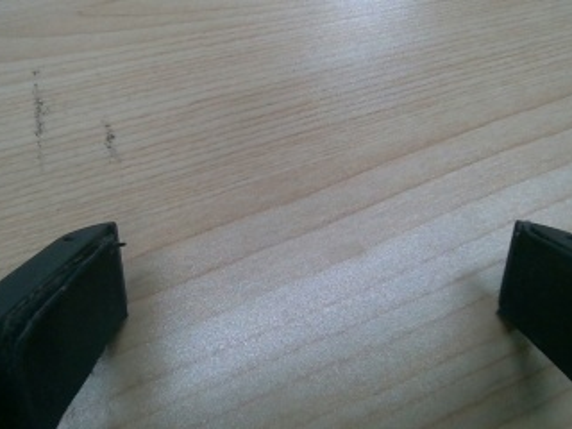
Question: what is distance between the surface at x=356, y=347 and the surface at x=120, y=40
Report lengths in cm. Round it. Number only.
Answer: 13

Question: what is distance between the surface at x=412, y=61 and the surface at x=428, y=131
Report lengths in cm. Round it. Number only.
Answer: 3

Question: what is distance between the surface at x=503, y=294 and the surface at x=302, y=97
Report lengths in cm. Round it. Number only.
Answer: 8

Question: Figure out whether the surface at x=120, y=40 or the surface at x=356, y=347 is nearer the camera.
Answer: surface at x=356, y=347

